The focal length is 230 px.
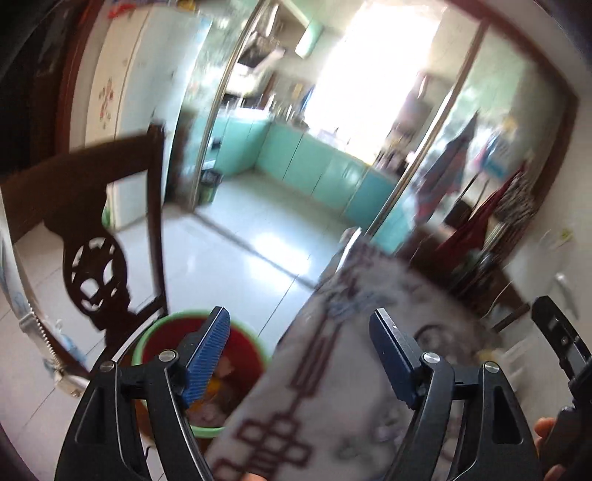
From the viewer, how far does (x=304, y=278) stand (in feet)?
5.460

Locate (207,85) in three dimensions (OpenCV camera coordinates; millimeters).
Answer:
(-602, -1113, 1162)

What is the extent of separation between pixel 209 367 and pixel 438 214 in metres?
1.292

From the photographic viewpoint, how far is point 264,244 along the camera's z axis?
5.855 ft

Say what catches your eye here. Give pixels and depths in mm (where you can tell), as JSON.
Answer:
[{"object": "tiled floor", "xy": [237, 255], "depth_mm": 1559}, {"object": "dark carved wooden chair", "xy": [96, 281]}]

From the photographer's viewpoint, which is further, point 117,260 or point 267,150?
point 267,150

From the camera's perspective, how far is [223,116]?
1.651 meters

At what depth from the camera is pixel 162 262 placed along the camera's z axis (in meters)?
0.497

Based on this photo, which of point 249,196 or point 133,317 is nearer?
point 133,317

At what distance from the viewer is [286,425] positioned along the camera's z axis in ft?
0.770

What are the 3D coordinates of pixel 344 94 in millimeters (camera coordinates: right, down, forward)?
(639, -2053, 2466)

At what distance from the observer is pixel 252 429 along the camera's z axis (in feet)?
0.718

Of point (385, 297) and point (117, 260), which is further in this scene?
point (385, 297)

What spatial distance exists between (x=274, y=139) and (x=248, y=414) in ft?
9.198

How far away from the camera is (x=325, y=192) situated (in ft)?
8.778

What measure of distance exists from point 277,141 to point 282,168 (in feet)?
1.137

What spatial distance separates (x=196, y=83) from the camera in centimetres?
117.7

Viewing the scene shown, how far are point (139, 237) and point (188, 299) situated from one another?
0.603 m
